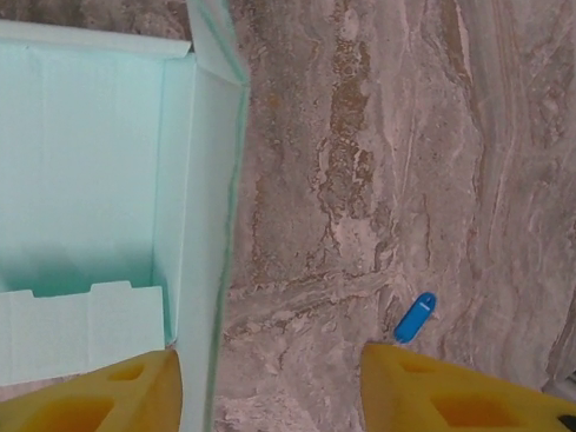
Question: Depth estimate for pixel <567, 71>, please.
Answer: ~0.373 m

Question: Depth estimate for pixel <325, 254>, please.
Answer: ~0.324 m

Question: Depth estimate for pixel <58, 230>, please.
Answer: ~0.233 m

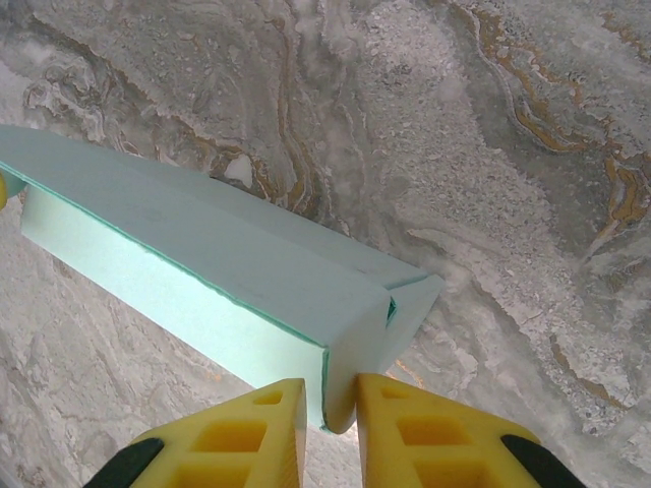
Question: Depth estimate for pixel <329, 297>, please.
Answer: ~0.098 m

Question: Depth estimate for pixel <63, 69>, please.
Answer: ~0.308 m

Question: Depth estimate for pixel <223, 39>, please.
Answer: ~0.253 m

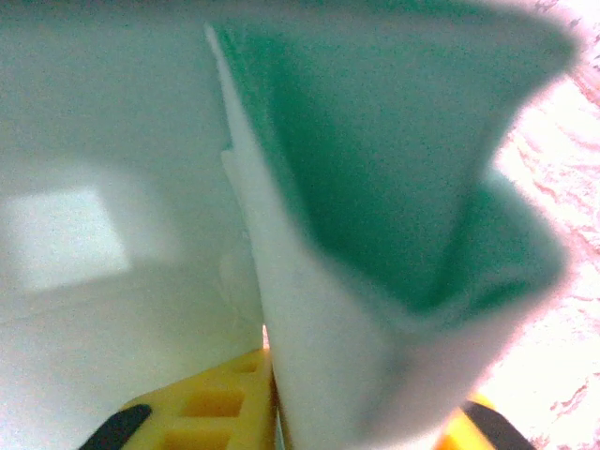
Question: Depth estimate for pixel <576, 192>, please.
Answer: ~0.346 m

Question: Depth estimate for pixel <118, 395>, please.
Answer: ~0.150 m

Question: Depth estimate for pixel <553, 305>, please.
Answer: ~0.284 m

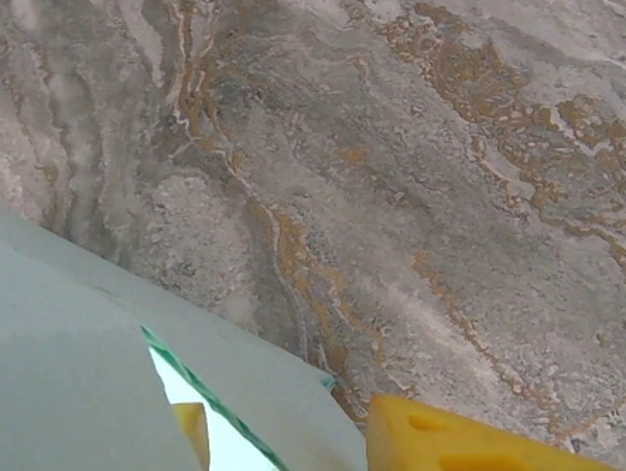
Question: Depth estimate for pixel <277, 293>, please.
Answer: ~0.210 m

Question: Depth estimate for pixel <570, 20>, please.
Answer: ~0.207 m

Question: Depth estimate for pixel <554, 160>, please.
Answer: ~0.197 m

